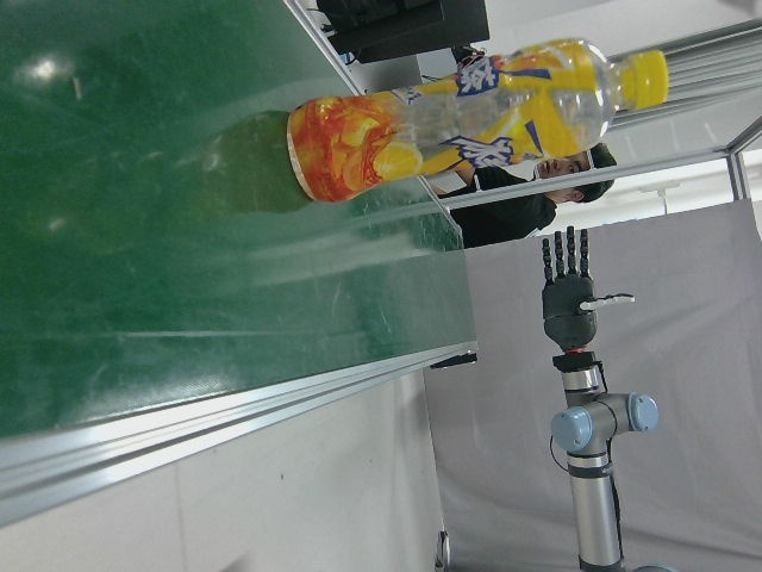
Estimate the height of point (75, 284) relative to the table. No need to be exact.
0 centimetres.
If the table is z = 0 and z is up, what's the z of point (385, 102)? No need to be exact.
6 centimetres.
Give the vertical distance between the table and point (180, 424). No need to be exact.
0 centimetres.
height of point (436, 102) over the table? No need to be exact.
9 centimetres.
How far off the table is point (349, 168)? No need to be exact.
3 centimetres.
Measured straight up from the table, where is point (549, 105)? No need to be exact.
15 centimetres.
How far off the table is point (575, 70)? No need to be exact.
17 centimetres.
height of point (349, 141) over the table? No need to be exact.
3 centimetres.
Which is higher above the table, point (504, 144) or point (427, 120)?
Point (504, 144).
